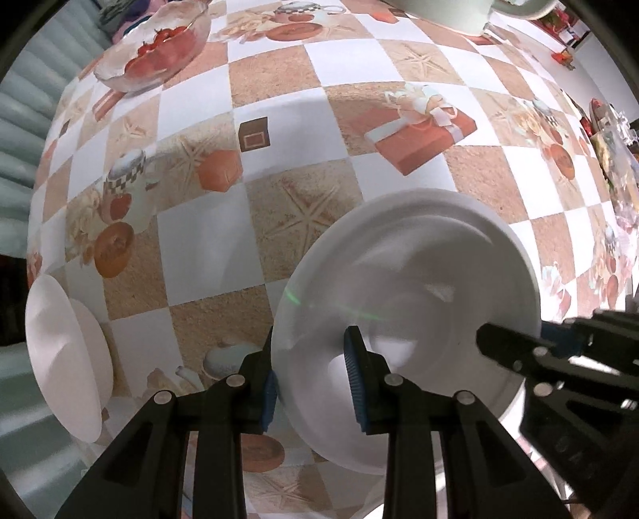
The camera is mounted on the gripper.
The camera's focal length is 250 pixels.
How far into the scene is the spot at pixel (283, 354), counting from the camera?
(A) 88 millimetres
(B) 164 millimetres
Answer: (A) 88 millimetres
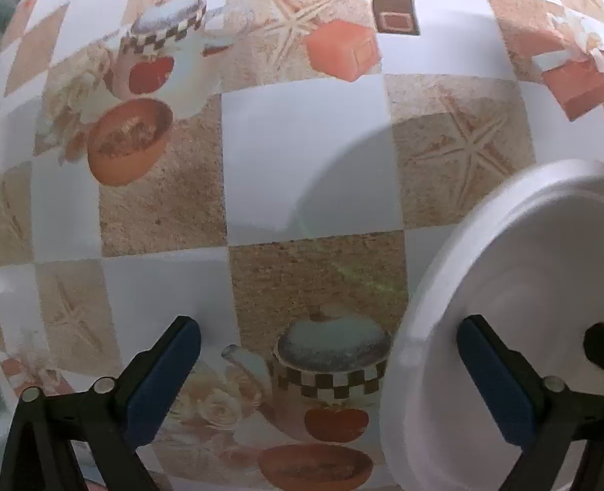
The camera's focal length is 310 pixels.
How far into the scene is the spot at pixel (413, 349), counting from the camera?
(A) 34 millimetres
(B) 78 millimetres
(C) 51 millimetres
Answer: (B) 78 millimetres
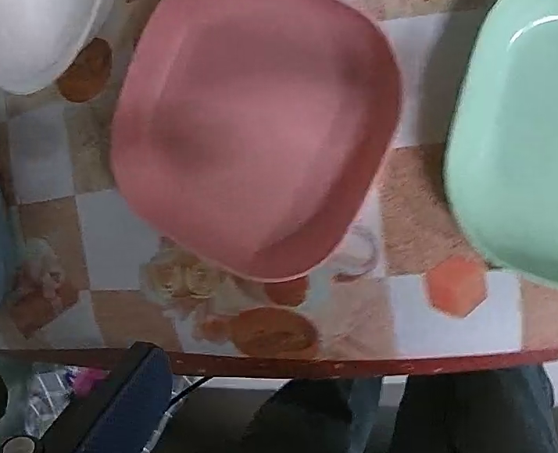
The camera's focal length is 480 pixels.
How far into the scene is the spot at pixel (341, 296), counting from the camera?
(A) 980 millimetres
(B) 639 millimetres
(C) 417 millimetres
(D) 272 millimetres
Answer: (D) 272 millimetres
